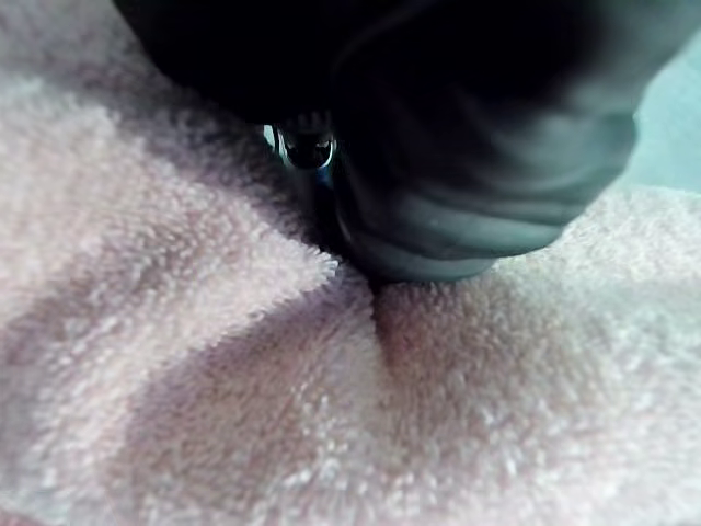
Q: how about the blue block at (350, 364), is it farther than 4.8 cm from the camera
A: not found
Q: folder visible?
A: no
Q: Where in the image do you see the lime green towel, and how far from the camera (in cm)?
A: not in view
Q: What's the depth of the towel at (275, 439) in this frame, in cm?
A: about 6.6 cm
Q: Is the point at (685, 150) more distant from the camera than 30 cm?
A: no
